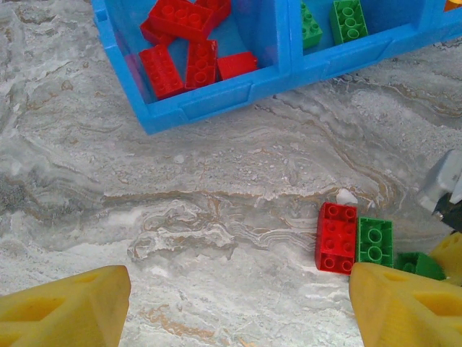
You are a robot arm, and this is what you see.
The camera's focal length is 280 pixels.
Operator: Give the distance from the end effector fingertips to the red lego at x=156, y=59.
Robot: 287 mm
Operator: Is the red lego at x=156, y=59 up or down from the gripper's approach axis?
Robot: Up
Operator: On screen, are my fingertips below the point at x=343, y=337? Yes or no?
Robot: No
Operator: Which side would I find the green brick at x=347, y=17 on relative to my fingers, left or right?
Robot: Right
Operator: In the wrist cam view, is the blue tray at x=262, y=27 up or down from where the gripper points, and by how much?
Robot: Up by 82 mm
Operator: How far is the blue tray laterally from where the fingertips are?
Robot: Right by 22 mm
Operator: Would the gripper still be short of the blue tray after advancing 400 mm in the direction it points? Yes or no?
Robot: No
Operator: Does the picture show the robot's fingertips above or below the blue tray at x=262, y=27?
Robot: Below
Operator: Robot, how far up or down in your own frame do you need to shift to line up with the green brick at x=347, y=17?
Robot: Up by 95 mm
